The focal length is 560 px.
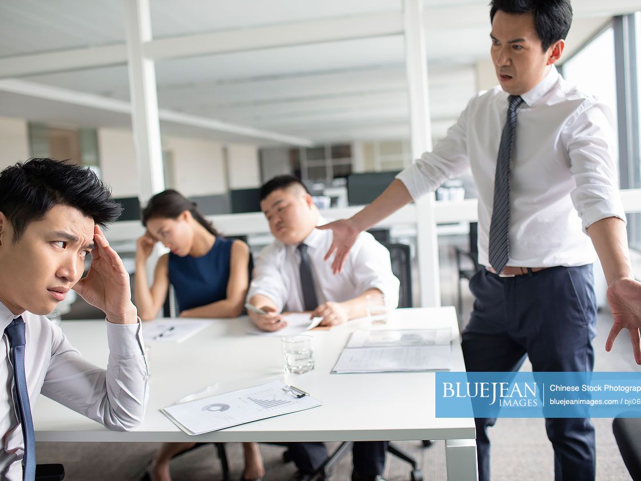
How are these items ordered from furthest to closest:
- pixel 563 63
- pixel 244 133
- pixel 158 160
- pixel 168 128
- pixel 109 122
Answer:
1. pixel 244 133
2. pixel 168 128
3. pixel 109 122
4. pixel 563 63
5. pixel 158 160

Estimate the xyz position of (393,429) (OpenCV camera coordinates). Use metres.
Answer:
(0.15, 0.40, 1.18)

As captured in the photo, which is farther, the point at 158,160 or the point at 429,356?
the point at 158,160

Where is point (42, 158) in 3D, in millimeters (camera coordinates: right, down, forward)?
(-608, -179, 1217)

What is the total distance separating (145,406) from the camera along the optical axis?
1.34 meters

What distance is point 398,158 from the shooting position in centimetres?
2193

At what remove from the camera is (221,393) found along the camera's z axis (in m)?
1.45

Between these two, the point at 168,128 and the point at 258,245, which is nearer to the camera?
the point at 258,245

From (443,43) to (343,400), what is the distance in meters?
6.28

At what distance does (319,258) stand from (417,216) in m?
0.60

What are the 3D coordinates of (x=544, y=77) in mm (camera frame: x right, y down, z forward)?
(660, -479, 1656)

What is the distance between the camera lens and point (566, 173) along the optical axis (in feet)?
5.36

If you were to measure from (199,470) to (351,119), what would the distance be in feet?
44.2

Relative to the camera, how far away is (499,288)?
1.76m

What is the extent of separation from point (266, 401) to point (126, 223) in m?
2.02

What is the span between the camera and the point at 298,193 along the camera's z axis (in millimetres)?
2384

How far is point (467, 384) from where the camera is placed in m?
1.41

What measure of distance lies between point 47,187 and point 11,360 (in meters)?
0.38

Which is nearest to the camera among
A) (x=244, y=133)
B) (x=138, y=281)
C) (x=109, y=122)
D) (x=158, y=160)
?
(x=138, y=281)

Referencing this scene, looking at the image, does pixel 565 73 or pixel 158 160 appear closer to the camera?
pixel 158 160

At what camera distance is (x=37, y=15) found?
4.58 metres

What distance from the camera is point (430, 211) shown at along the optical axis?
2718mm

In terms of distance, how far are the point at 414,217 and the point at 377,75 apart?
6.60 m
